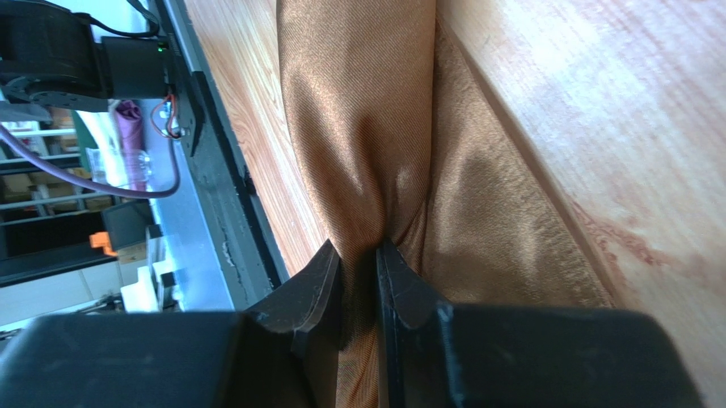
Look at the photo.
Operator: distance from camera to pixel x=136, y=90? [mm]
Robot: It's about 378 mm away.
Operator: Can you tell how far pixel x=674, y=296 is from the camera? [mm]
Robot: I'd estimate 82 mm.
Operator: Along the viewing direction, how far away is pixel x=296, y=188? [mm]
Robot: 227 mm or so.
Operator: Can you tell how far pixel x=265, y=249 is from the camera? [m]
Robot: The camera is 0.305 m from pixel x=265, y=249.
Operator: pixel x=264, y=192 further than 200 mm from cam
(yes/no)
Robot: Yes.
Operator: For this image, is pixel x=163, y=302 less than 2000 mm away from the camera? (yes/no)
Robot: Yes.
